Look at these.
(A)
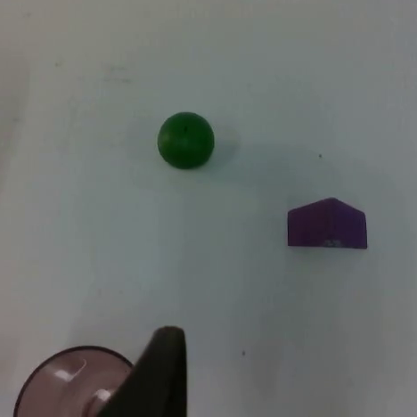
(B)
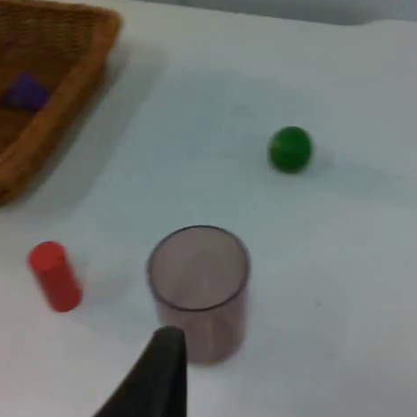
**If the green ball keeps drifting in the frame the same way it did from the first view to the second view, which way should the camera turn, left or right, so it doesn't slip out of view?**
right

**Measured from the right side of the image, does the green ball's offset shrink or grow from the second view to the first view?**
grow

